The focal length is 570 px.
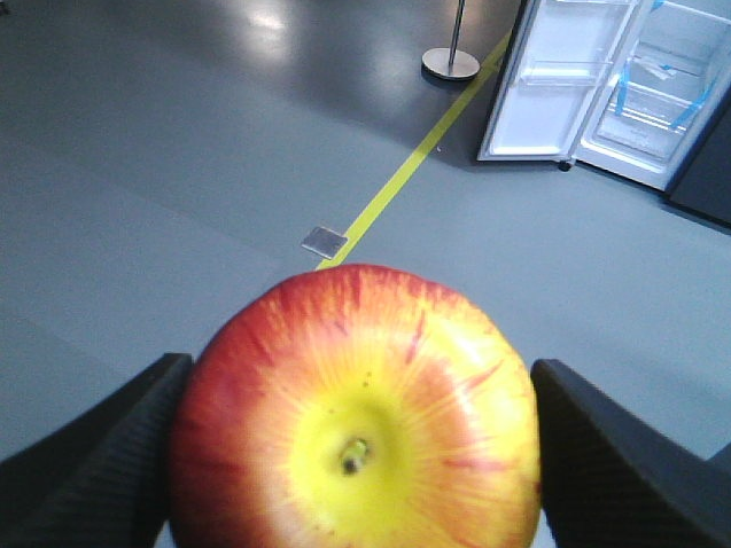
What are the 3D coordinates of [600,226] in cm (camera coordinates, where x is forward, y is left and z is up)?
(198.7, -82.1, 16.7)

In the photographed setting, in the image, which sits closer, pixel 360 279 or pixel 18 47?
pixel 360 279

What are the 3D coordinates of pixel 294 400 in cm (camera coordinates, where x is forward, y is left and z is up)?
(10.0, 1.2, -2.2)

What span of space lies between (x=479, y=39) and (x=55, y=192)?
6.993ft

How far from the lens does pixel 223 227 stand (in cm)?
180.0

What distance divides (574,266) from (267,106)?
1.341m

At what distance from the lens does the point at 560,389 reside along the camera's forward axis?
106 mm

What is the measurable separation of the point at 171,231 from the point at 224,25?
1444mm

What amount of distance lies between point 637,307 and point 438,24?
6.347 feet

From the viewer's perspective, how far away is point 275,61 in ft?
8.352

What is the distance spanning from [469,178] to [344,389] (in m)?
2.072

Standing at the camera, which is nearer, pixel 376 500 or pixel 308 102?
pixel 376 500

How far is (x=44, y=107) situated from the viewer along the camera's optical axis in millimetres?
2141

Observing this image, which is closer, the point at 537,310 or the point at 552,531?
the point at 552,531

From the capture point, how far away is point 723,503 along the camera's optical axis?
2.83 inches

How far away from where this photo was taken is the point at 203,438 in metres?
0.098

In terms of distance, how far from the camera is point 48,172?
1.896 metres

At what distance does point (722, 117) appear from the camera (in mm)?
1822

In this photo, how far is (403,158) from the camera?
214.1 cm

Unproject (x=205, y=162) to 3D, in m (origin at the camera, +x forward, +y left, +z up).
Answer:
(2.016, 0.571, 0.401)

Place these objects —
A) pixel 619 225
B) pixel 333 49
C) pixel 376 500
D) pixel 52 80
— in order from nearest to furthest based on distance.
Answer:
pixel 376 500 → pixel 619 225 → pixel 52 80 → pixel 333 49

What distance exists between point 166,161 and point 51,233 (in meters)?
0.467

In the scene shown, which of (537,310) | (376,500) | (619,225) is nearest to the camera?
(376,500)
